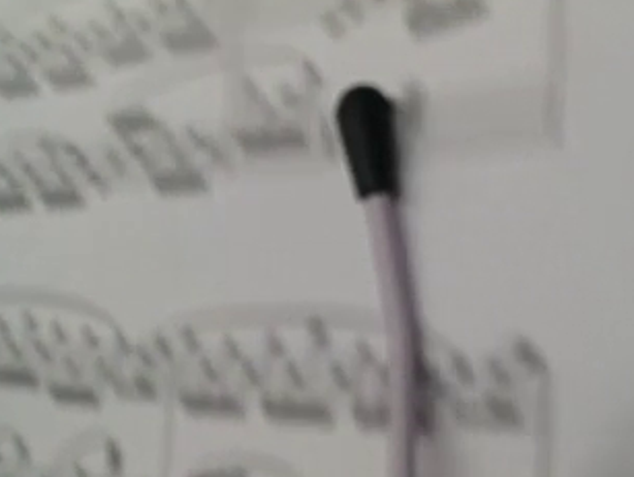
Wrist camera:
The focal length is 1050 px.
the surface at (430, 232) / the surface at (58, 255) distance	5.8 centimetres
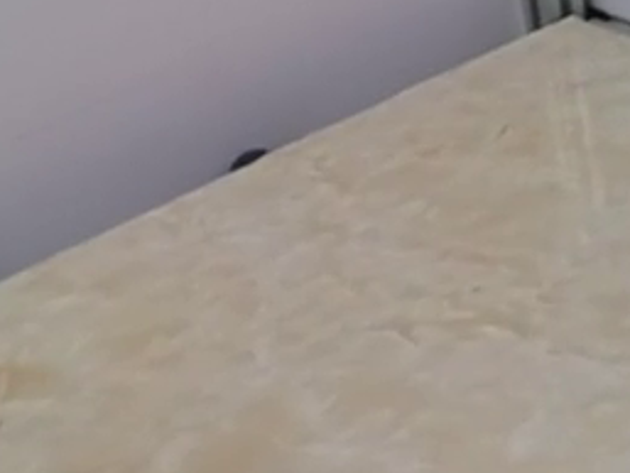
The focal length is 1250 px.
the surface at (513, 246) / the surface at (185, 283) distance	15.6 centimetres
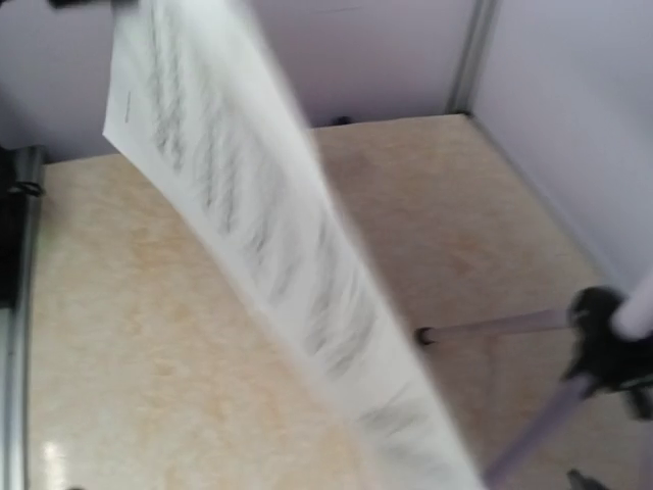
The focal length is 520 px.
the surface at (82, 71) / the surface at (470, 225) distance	59.2 centimetres
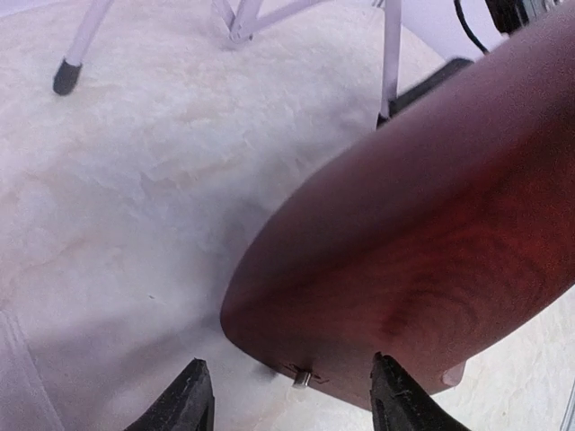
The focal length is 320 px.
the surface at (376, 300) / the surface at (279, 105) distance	21.5 centimetres
